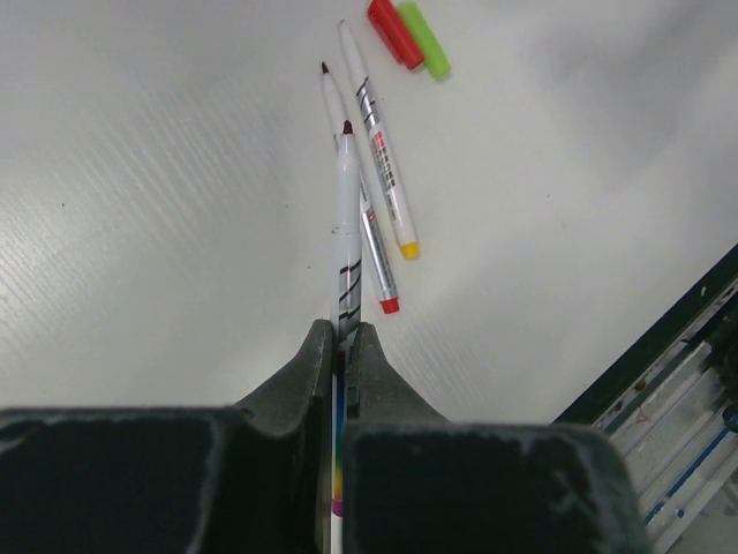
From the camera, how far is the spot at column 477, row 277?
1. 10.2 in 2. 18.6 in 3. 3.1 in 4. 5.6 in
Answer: 1.
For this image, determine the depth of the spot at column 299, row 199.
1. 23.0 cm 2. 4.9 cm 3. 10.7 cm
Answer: 1.
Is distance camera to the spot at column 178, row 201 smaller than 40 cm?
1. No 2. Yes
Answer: 2.
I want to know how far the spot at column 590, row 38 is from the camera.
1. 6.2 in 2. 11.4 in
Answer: 2.
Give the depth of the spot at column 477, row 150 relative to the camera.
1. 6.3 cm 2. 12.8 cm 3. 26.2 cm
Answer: 3.
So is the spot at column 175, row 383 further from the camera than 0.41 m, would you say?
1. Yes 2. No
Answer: 2.
